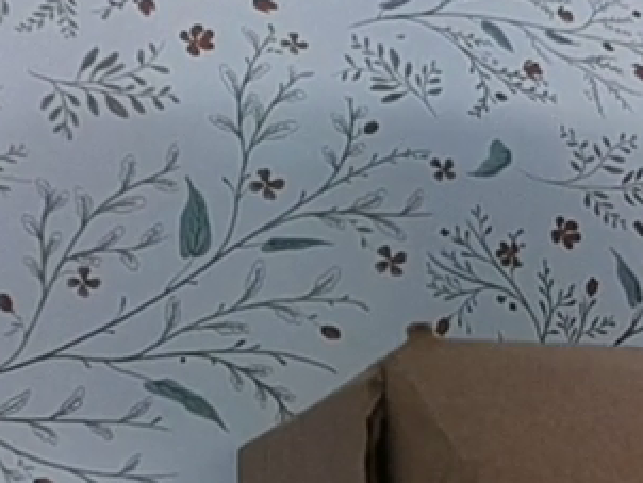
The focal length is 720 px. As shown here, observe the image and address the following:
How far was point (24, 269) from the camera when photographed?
275 mm

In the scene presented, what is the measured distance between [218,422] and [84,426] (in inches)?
2.05

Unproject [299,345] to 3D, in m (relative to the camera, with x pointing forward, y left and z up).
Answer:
(0.290, 0.009, -0.042)

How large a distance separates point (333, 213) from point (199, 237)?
0.193 feet

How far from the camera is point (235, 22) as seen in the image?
33.6 cm

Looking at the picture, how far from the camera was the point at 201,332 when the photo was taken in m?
0.283

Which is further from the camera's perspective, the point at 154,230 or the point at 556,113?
the point at 556,113

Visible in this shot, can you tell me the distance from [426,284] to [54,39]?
203 millimetres

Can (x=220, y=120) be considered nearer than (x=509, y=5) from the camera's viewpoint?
Yes

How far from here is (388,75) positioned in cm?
34.6

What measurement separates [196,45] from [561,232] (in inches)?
7.66

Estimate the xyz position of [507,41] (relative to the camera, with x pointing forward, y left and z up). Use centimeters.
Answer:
(37.3, -9.8, 10.9)

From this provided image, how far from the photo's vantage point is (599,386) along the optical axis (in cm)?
9.2

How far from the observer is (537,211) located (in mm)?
339

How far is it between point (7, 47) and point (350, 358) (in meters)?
0.208

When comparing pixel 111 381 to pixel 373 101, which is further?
pixel 373 101

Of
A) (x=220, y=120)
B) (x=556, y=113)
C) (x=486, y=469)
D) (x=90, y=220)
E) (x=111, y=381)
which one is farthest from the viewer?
(x=556, y=113)

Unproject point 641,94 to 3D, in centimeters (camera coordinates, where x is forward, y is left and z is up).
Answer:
(38.6, -18.3, 8.8)

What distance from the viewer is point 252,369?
11.11 inches

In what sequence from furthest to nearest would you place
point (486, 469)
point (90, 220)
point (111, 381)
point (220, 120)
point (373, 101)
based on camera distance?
point (373, 101)
point (220, 120)
point (90, 220)
point (111, 381)
point (486, 469)

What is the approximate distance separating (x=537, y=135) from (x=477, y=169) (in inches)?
1.71

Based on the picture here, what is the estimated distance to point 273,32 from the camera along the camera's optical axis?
33.9cm

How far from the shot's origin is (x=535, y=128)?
356 millimetres
